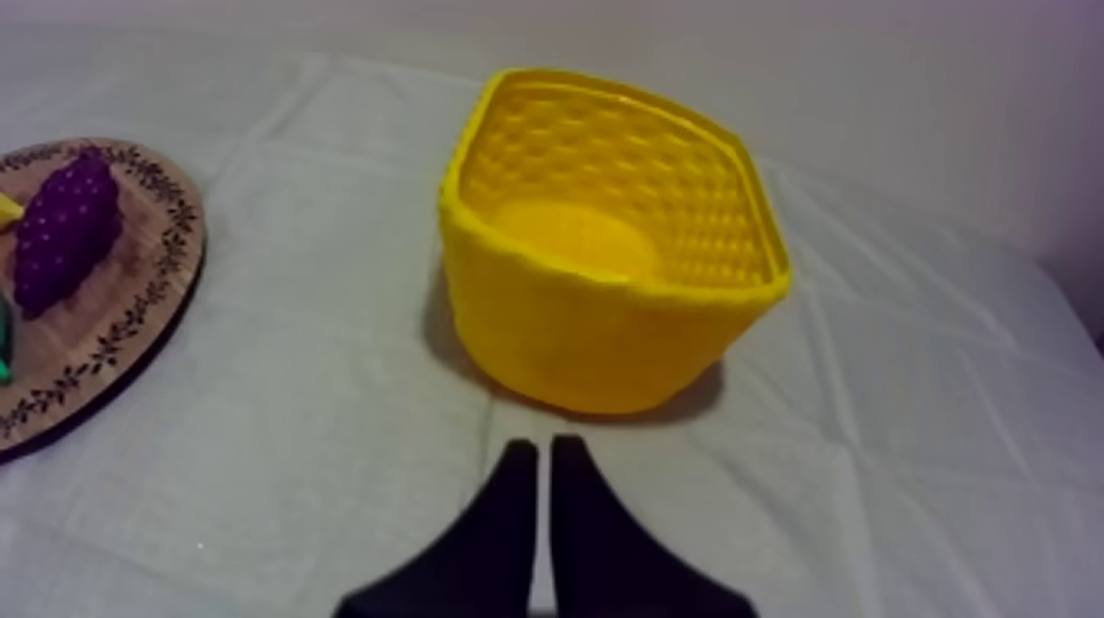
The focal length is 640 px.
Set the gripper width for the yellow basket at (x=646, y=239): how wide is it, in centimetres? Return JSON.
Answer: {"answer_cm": 16.1}
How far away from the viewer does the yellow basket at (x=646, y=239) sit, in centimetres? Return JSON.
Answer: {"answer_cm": 47.5}
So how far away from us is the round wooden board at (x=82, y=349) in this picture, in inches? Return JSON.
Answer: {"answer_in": 10.9}
